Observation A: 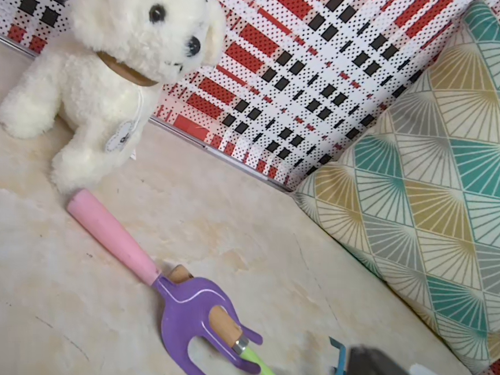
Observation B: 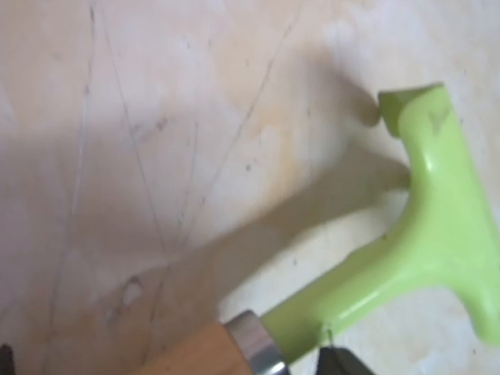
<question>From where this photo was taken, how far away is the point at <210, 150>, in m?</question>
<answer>0.123 m.</answer>
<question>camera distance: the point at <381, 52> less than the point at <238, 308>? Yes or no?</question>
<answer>No.</answer>
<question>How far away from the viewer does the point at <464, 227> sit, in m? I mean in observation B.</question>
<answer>0.123 m.</answer>
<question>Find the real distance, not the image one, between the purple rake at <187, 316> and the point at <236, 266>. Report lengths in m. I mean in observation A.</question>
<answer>0.146 m.</answer>
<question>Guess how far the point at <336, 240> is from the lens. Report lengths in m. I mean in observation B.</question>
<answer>0.146 m.</answer>
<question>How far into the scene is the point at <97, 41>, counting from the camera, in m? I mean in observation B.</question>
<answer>0.104 m.</answer>
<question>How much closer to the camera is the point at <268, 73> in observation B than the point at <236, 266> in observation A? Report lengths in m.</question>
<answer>0.348 m.</answer>
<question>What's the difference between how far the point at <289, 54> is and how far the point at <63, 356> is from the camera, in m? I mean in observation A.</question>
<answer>0.379 m.</answer>
